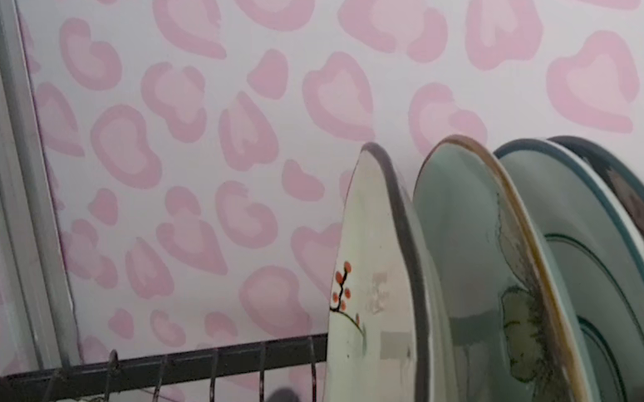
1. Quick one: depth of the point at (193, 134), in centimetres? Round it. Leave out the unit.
49
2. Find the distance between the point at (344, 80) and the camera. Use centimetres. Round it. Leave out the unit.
40
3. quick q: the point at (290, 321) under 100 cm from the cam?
yep
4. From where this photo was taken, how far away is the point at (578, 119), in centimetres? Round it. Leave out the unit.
34
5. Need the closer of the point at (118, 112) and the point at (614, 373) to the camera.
point at (614, 373)
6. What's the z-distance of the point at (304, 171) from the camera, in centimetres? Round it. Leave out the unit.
46
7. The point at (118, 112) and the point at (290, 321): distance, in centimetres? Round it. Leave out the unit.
22
